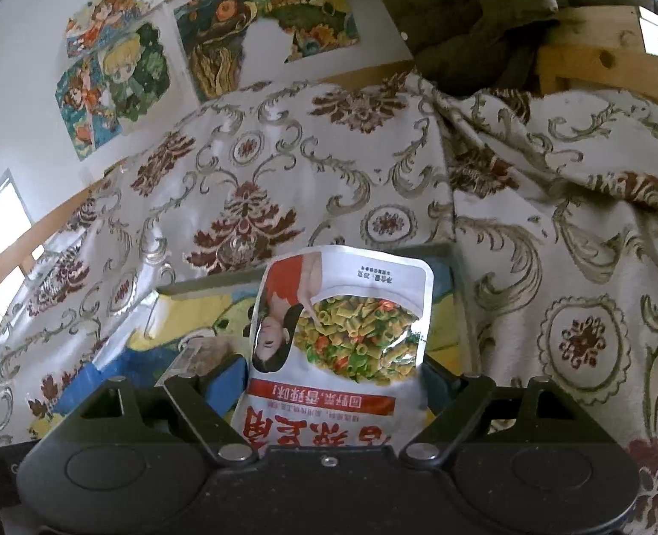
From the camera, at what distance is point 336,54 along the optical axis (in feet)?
2.642

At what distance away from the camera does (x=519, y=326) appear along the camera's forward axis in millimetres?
173

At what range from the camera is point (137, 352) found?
30.6cm

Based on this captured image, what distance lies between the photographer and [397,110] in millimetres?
480

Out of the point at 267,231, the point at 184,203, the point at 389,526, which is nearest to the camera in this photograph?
the point at 389,526

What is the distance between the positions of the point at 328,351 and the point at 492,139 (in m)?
0.390

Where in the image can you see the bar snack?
(207, 352)

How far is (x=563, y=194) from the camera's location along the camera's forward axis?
0.842 feet

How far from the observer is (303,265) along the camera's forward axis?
5.69 inches

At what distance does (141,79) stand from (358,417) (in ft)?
3.757

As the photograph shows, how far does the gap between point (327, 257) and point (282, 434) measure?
0.079 meters

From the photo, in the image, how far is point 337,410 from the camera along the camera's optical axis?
4.49 inches

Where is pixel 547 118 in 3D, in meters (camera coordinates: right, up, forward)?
(0.254, 0.178, 0.278)

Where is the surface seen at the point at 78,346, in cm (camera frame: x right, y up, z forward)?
(-34.1, -10.2, 32.4)

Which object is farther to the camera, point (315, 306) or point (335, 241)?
point (335, 241)

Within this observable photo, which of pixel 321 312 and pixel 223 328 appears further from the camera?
pixel 223 328

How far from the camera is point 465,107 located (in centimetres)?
43.2

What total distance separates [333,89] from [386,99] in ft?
0.356
